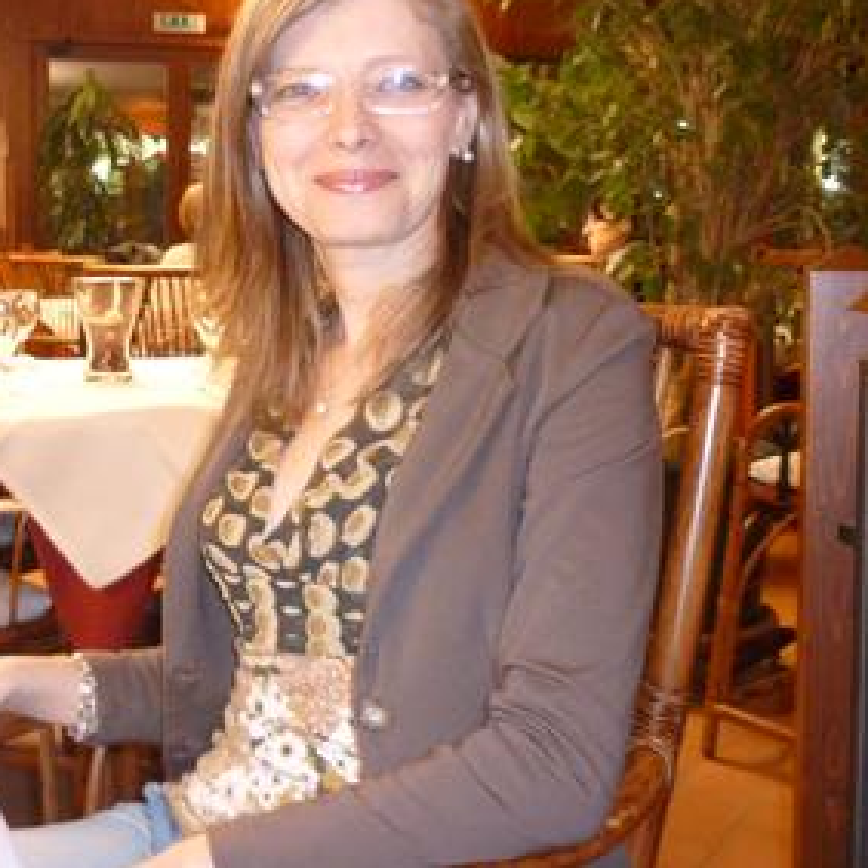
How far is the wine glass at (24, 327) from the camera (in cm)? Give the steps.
Endpoints: (20, 289), (19, 356)
Physical size ~ 14.4 cm
Apparent size = sqrt((20 - 19)**2 + (356 - 289)**2) = 67 px
Focal length ~ 1470 px
Distance from the camera = focal length * physical size / apparent size = 1470 * 14.4 / 67 = 315.9 cm
